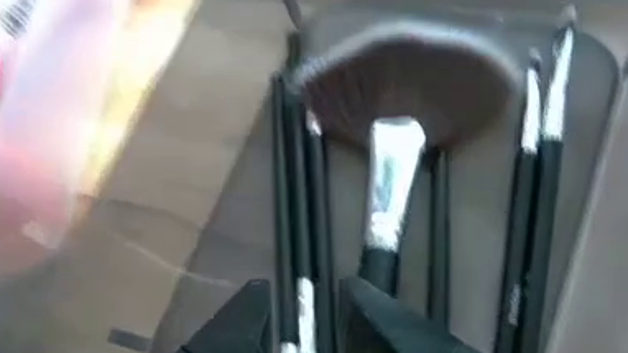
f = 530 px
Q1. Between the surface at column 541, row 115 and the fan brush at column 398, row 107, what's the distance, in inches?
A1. Approximately 1.9 inches

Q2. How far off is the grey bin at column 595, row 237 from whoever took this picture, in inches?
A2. Approximately 6.8 inches

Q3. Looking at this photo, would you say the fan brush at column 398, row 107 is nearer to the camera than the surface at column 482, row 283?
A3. No

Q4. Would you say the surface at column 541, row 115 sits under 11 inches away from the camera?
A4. Yes

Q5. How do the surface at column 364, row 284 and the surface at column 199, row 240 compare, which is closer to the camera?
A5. The surface at column 364, row 284

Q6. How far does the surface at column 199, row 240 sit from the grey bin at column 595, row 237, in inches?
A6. Approximately 5.2 inches

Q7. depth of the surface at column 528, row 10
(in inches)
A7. Approximately 8.4 inches

